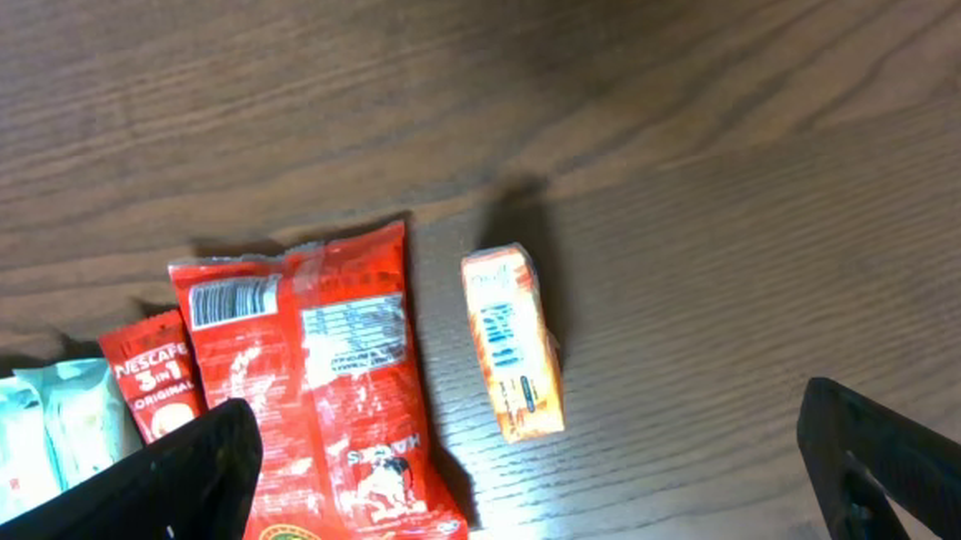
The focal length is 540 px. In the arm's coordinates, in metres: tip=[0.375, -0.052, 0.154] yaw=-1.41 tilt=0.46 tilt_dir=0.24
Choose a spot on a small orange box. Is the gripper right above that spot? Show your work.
Small orange box: at (507, 323)
Where the gripper would land: (527, 338)
Offset right in the picture ≈ -0.007 m
Offset up in the picture ≈ 0.006 m
Picture right, in the arm's axes = (cos(yaw), sin(yaw)) = (cos(-1.41), sin(-1.41)) = (0.160, -0.987)
Picture up, in the arm's axes = (-sin(yaw), cos(yaw)) = (0.987, 0.160)
Move = offset right × picture right + offset up × picture up = -0.007 × (0.160, -0.987) + 0.006 × (0.987, 0.160) = (0.005, 0.008) m
Goal = tip + move = (0.375, -0.052) + (0.005, 0.008) = (0.380, -0.044) m
Length of the move = √(0.005² + 0.008²) = 0.009 m
Lined up (within 0.02 m)? 0.009 < 0.02, so yes
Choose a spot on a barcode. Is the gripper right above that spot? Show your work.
Barcode: at (227, 300)
Where the gripper would land: (527, 338)
Offset right in the picture ≈ -0.133 m
Offset up in the picture ≈ 0.010 m
Picture right, in the arm's axes = (cos(yaw), sin(yaw)) = (cos(-1.41), sin(-1.41)) = (0.160, -0.987)
Picture up, in the arm's axes = (-sin(yaw), cos(yaw)) = (0.987, 0.160)
Move = offset right × picture right + offset up × picture up = -0.133 × (0.160, -0.987) + 0.010 × (0.987, 0.160) = (-0.011, 0.133) m
Goal = tip + move = (0.375, -0.052) + (-0.011, 0.133) = (0.364, 0.081) m
Length of the move = √((-0.011)² + 0.133²) = 0.133 m
Lined up (within 0.02 m)? 0.133 ≥ 0.02, so no
